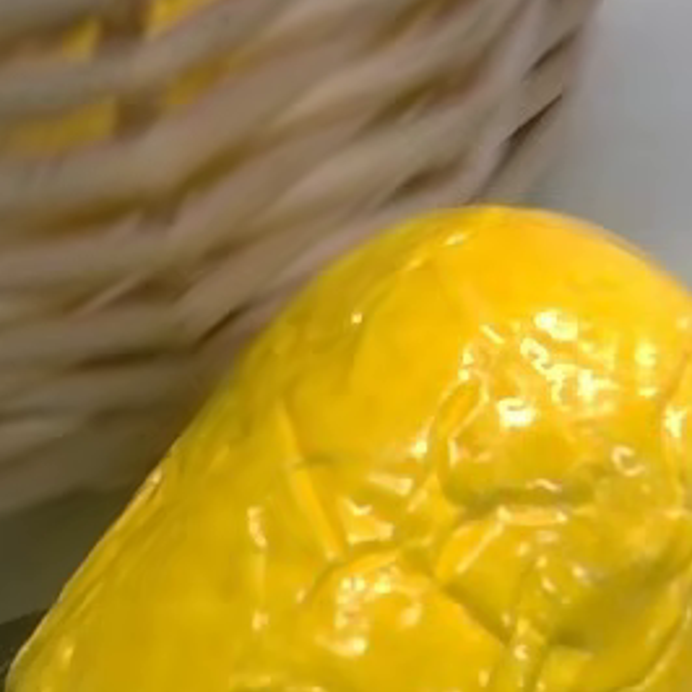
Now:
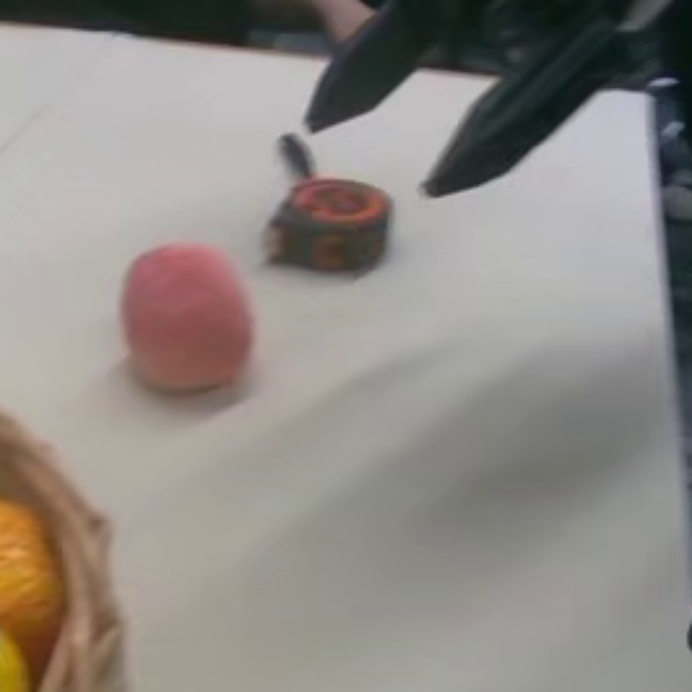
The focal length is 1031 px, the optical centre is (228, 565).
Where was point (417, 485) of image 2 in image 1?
out of view
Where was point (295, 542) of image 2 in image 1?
out of view
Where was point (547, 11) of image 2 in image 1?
out of view
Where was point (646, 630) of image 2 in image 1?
out of view
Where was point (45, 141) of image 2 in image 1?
out of view
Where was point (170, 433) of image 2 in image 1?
out of view
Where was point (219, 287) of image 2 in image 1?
out of view
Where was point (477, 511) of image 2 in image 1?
out of view
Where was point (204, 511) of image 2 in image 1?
out of view
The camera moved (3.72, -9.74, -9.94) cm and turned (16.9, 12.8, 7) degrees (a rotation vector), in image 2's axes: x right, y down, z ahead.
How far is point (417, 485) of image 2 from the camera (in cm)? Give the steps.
Match in image 1: out of view, so can't triangulate
Depth ≈ 40.7 cm
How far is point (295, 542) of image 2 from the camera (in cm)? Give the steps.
Match in image 1: out of view, so can't triangulate
Depth ≈ 38.1 cm
